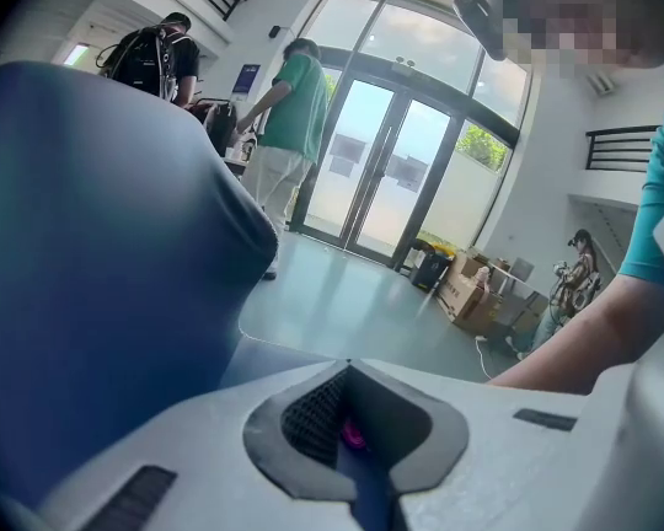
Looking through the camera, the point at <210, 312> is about 0.8 feet away.
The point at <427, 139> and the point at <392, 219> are 4.0 feet apart.
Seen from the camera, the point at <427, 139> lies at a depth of 6.7 feet.
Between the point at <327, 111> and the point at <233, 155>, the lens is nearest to the point at <233, 155>.
